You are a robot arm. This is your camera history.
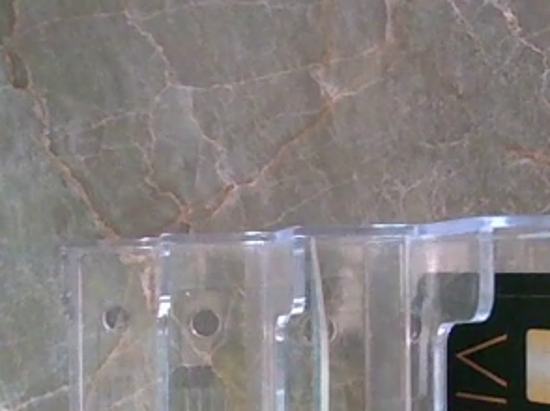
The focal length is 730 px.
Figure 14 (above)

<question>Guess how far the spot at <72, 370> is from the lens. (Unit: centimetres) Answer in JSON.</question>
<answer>{"estimate_cm": 19.1}</answer>
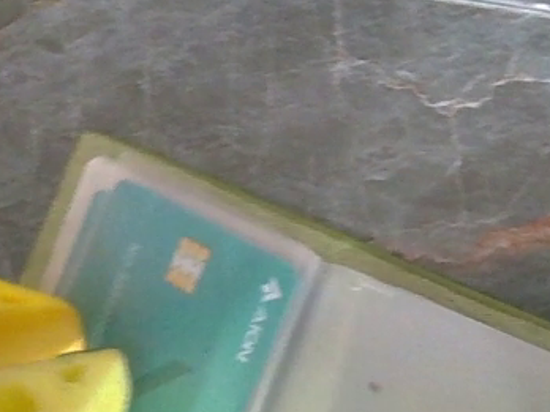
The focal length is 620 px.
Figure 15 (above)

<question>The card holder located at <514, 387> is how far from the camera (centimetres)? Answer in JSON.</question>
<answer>{"estimate_cm": 10.6}</answer>
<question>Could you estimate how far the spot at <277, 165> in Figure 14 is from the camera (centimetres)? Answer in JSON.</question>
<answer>{"estimate_cm": 19.6}</answer>
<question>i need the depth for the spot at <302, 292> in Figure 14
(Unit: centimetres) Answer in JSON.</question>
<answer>{"estimate_cm": 19.0}</answer>
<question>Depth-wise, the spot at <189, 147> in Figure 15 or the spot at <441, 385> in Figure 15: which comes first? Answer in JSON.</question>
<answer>{"estimate": "spot at <441, 385> in Figure 15"}</answer>
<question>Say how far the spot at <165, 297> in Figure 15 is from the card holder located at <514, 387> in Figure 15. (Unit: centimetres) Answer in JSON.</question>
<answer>{"estimate_cm": 7.8}</answer>
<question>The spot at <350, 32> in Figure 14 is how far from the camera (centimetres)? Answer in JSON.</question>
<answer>{"estimate_cm": 19.9}</answer>
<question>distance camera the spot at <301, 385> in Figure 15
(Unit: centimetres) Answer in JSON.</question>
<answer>{"estimate_cm": 12.2}</answer>
